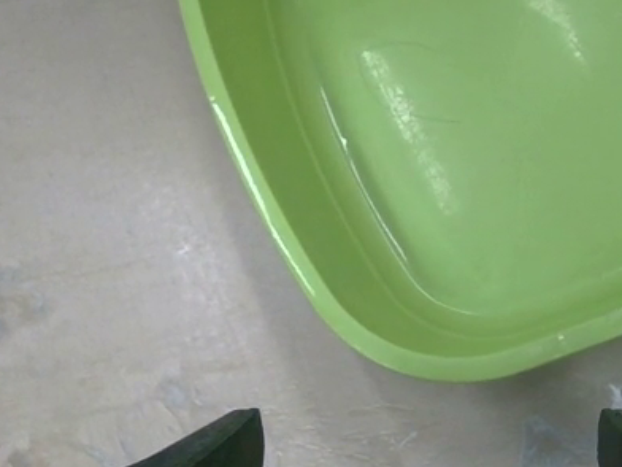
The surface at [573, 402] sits 28 cm from the camera.
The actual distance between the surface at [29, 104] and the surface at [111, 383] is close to 16 cm.
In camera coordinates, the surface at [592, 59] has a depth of 31 cm.
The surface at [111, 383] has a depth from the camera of 34 cm.
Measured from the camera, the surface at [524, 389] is 28 cm away.
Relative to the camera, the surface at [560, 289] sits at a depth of 29 cm.
